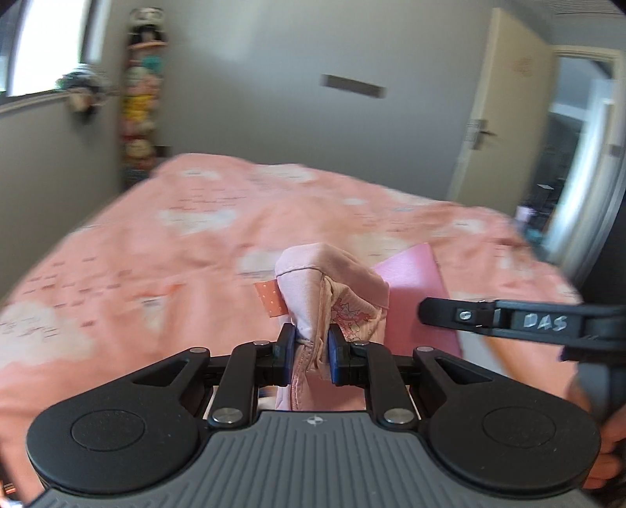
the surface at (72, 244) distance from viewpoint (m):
0.483
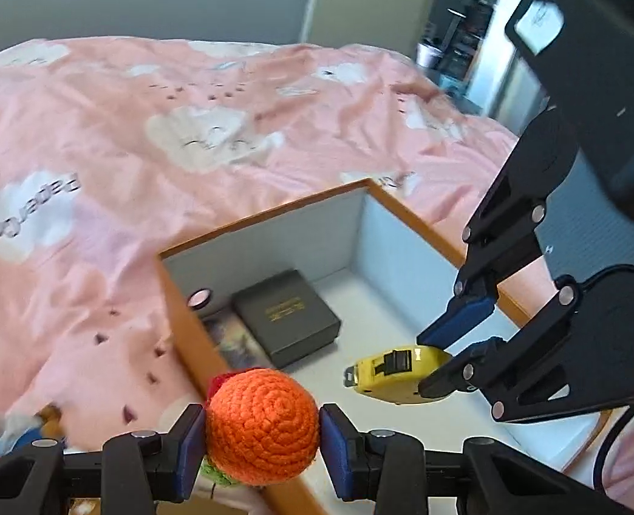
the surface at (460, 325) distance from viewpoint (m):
0.203
